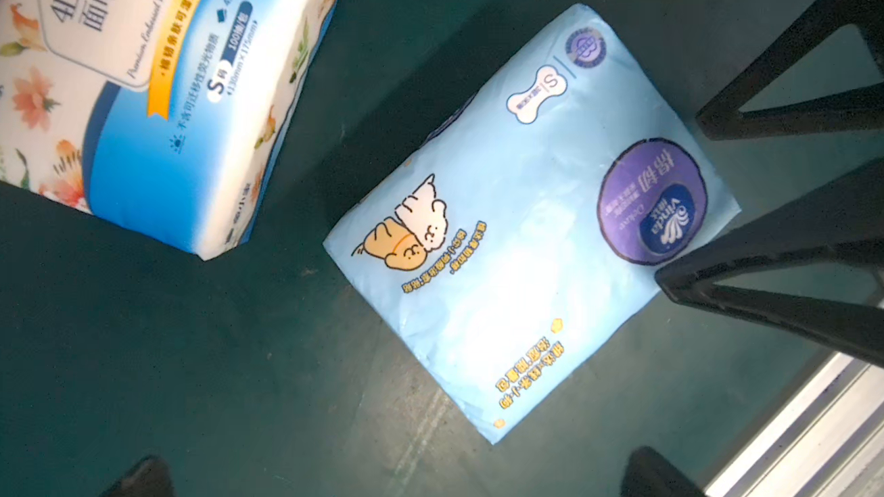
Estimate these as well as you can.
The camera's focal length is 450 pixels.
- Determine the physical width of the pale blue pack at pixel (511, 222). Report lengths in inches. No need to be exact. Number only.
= 5
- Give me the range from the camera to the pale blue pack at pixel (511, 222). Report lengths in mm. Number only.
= 166
